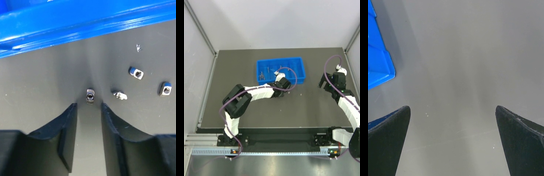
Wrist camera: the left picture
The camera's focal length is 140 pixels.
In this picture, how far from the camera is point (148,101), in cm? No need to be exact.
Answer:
15cm
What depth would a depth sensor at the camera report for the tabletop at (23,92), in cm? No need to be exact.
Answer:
15cm
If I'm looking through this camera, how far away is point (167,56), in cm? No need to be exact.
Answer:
14cm
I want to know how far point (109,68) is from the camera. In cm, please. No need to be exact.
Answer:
14cm
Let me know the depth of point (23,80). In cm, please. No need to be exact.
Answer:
15cm
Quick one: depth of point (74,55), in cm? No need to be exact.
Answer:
14cm
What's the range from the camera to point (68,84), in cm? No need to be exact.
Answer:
15cm
